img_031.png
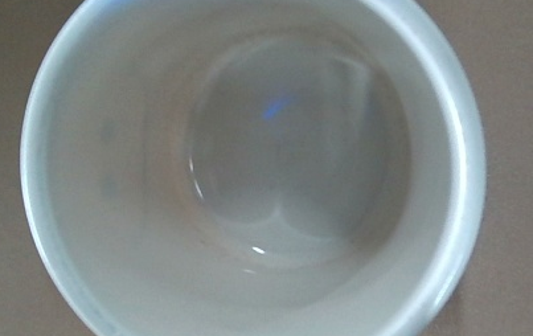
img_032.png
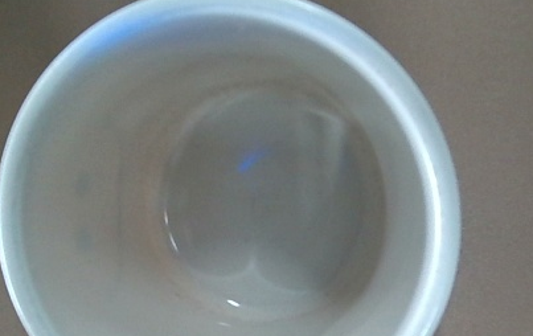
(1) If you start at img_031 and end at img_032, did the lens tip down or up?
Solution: up
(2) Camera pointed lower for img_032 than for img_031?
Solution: no
